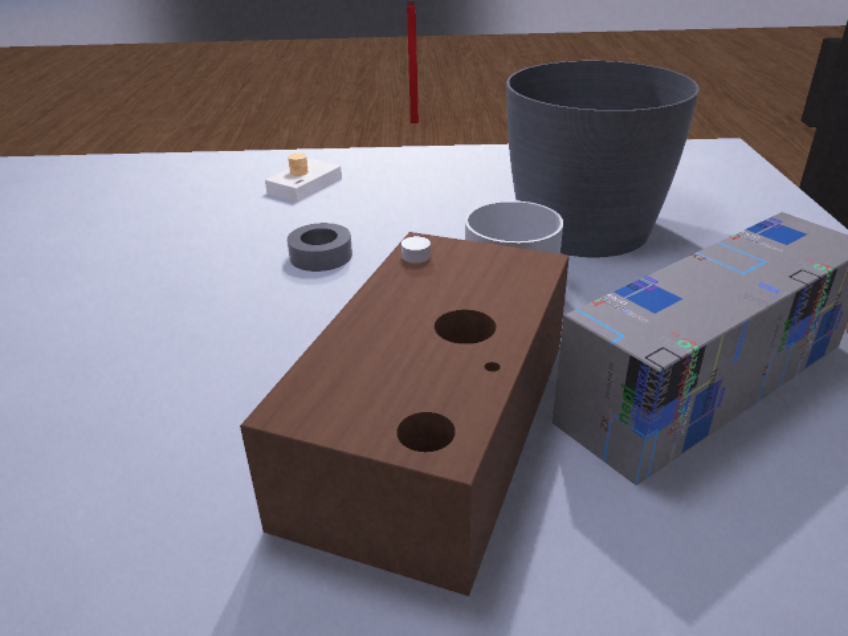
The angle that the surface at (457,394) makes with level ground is 0°.
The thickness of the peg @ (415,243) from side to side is 18 millimeters.
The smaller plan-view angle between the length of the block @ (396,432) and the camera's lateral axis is 69°.
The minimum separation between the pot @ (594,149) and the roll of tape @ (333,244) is 150 millimeters.
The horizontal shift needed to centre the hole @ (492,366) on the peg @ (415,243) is 126 millimeters.
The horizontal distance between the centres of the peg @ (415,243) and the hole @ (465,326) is 87 millimeters.
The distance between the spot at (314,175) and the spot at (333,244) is 169 millimeters.
